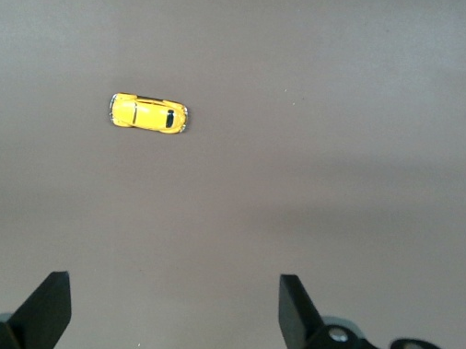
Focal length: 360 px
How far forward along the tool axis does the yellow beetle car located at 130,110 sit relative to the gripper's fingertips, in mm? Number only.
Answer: 350
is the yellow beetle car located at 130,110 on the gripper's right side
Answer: No.
